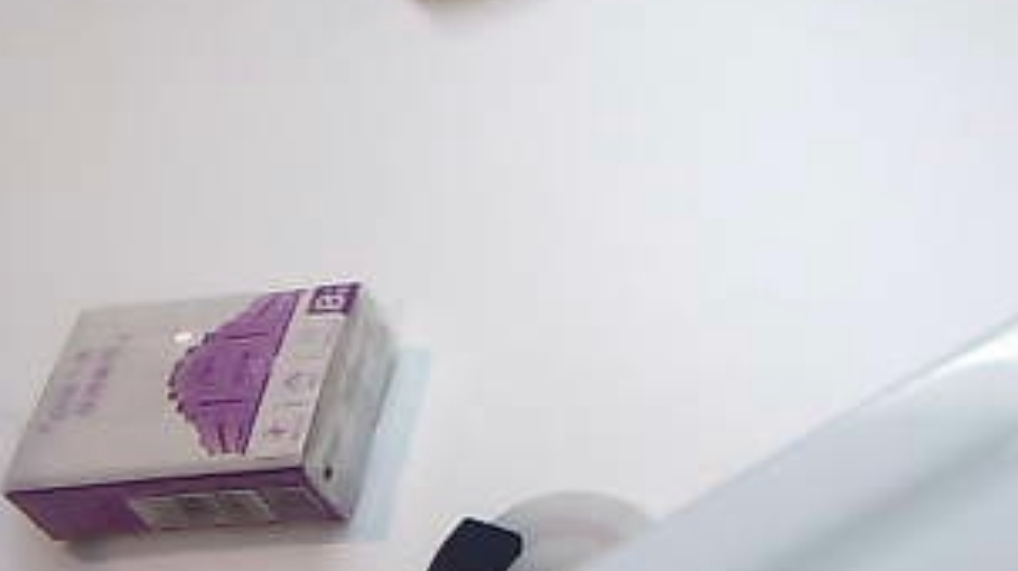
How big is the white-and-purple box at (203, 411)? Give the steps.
Physical size ≈ 8.0 cm
Edge pixels: (30, 425), (381, 397)
Size in the image = √((381 − 30)² + (425 − 397)²) = 352 px
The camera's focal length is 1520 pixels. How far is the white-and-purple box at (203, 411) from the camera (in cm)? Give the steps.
Distance from the camera = focal length × physical size / size in the image = 1520 × 8.0 / 352 = 34.5 cm
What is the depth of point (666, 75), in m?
0.441
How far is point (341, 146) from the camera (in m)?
0.454
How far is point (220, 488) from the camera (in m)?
0.341
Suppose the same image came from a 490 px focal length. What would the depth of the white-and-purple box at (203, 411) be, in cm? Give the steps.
Distance from the camera = focal length × physical size / size in the image = 490 × 8.0 / 352 = 11.1 cm
